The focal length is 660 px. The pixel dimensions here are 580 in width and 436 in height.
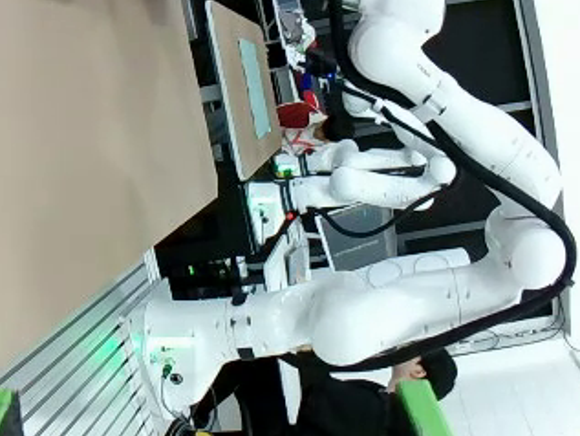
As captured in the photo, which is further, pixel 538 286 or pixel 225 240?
pixel 225 240

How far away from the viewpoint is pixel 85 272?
636 mm

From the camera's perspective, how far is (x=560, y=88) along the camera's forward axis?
155.35 inches

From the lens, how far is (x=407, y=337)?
102.3 cm

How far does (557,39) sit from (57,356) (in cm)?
392.2

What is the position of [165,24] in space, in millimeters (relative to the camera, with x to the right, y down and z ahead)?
(-206, -328, 1078)

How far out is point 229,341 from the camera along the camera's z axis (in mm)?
1076

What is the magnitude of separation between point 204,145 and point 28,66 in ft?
2.101

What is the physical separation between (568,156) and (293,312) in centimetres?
345.6

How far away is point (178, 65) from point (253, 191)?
1.039 m

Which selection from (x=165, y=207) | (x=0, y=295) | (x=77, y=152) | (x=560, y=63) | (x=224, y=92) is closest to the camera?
(x=0, y=295)

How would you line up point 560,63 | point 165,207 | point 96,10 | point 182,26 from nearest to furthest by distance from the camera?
point 96,10
point 165,207
point 182,26
point 560,63

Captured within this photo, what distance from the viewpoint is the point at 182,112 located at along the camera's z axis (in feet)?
3.593

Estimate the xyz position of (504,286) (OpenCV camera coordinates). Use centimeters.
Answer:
(33.8, 10.7, 100.7)

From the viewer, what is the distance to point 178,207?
0.992 metres

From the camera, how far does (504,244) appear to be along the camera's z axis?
100.3 centimetres

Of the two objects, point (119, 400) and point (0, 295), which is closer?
point (0, 295)

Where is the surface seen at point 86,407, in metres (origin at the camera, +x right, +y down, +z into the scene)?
(-0.276, 0.264, 0.861)

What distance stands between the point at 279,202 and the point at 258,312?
1.151 metres

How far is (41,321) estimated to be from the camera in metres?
0.532

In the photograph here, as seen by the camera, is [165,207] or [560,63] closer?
[165,207]

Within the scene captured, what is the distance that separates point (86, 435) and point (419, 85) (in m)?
0.656

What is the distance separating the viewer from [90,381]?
2.890 ft
